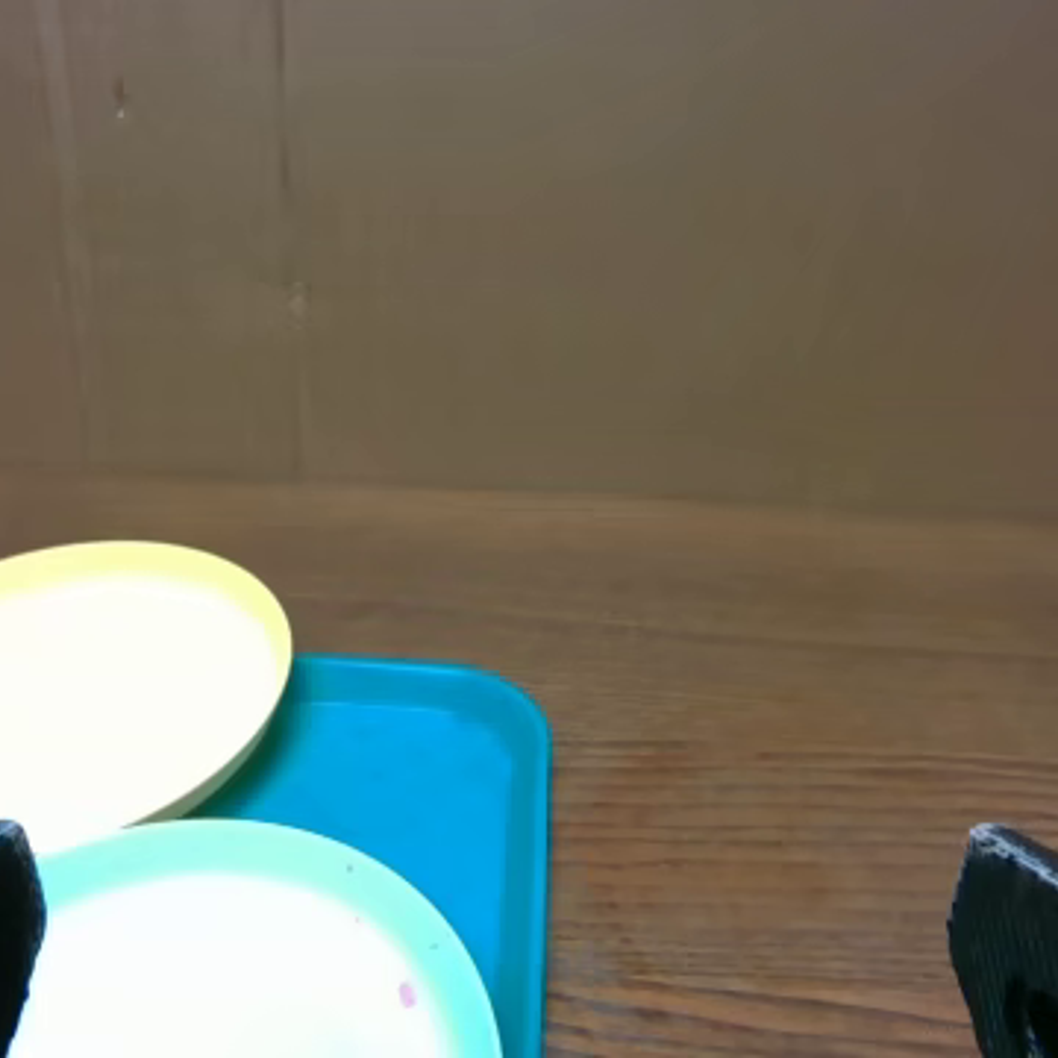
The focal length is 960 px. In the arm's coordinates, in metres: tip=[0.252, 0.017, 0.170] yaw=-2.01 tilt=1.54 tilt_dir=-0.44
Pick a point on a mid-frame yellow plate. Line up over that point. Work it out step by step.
Mid-frame yellow plate: at (51, 700)
Where the gripper would land: below the image
Gap right in the image ≈ -0.181 m
Gap up in the image ≈ 0.254 m
Image right, in the arm's axes = (cos(yaw), sin(yaw)) = (cos(-2.01), sin(-2.01)) = (-0.425, -0.905)
Image up, in the arm's axes = (-sin(yaw), cos(yaw)) = (0.905, -0.425)
Move = gap right × image right + gap up × image up = -0.181 × (-0.425, -0.905) + 0.254 × (0.905, -0.425) = (0.307, 0.056) m
Goal = tip + move = (0.252, 0.017) + (0.307, 0.056) = (0.559, 0.073) m
Distance to move = √(0.307² + 0.056²) = 0.312 m
Lined up already (within 0.02 m)? 0.312 ≥ 0.02, so no
